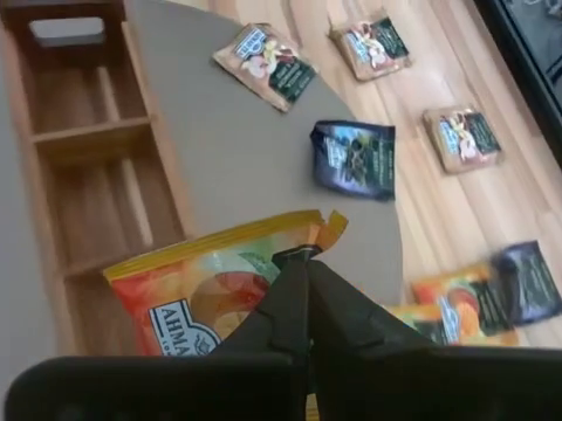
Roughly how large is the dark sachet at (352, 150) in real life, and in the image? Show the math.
True size ~ 6.1 cm
Edges: (351, 194), (353, 121)
Apparent size = sqrt((353 - 351)**2 + (194 - 121)**2) = 73 px
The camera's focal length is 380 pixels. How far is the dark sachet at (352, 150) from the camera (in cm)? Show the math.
Depth = focal length * true size / apparent size = 380 * 6.1 / 73 = 31.8 cm
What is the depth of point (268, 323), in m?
0.067
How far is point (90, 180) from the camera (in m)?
0.244
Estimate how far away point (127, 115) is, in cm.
26.5
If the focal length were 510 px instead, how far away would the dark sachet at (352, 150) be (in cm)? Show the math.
Depth = focal length * true size / apparent size = 510 * 6.1 / 73 = 42.6 cm
